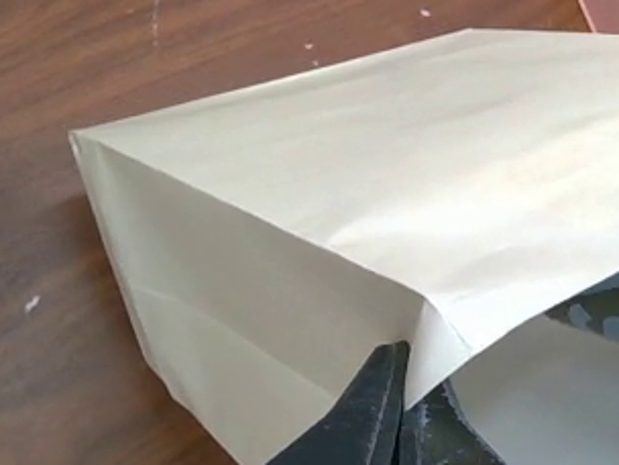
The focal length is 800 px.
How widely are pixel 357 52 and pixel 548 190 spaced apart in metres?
0.324

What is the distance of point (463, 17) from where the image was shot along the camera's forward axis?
0.492m

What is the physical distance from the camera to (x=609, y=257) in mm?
127

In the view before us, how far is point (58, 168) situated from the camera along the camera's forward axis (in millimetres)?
396

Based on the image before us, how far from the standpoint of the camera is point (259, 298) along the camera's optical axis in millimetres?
197

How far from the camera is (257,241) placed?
0.611 ft

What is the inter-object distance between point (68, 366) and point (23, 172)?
0.301ft

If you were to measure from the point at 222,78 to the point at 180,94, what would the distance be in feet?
0.081

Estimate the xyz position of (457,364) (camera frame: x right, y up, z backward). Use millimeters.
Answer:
(22, -19, -116)

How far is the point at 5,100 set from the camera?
0.399m

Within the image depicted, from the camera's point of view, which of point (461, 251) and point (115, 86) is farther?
point (115, 86)

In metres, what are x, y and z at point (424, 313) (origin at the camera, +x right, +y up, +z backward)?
(0.019, -0.013, -0.129)

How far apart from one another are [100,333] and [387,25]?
238mm

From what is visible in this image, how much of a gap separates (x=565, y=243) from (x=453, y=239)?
2.1 centimetres

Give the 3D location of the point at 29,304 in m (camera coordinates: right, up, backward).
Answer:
(-0.121, -0.032, -0.375)

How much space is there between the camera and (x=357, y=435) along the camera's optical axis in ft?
0.330

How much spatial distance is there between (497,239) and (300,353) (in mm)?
65

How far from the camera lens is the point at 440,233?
148 millimetres

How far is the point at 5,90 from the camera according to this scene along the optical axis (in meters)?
0.400
